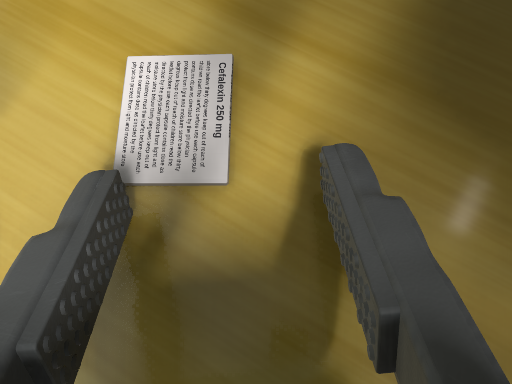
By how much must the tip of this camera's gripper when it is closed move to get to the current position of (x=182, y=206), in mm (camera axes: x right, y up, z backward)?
(-13, -12, -7)

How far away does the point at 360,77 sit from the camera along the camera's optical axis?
0.496 ft

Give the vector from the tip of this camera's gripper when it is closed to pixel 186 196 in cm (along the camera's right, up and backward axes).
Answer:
(-1.2, -0.9, -0.8)

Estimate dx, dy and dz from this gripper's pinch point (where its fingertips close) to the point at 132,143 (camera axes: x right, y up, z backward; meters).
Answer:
(-0.030, 0.008, -0.012)

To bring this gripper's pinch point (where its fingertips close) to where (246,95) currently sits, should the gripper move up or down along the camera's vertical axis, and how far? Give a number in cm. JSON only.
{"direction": "up", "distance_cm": 2.5}

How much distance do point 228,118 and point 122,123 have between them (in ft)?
0.115

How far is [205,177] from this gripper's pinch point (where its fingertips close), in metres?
0.010

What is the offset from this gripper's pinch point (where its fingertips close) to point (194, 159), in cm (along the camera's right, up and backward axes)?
(-1.0, 0.3, -0.9)

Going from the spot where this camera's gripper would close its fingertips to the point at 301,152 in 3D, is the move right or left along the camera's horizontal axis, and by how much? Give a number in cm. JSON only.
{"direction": "right", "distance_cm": 2.4}

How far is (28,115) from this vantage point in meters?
0.155

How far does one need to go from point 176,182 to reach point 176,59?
4.5 cm

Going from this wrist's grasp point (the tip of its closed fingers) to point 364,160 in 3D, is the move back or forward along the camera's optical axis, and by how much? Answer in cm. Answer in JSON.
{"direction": "back", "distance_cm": 2.2}

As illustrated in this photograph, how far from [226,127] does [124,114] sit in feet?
0.113

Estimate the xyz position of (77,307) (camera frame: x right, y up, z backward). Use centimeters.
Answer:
(-3.5, -2.3, -9.0)

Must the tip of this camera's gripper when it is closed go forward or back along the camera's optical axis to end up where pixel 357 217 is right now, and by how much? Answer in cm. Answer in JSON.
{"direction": "back", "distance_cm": 4.1}

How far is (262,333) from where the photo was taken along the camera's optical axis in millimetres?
128

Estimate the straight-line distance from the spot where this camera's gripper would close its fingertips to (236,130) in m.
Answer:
0.019

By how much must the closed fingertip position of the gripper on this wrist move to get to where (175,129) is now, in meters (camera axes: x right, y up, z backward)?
(-0.017, 0.013, -0.013)

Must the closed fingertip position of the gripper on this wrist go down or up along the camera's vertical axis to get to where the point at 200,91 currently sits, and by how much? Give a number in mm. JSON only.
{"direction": "up", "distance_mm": 26}

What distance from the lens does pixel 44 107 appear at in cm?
15.6
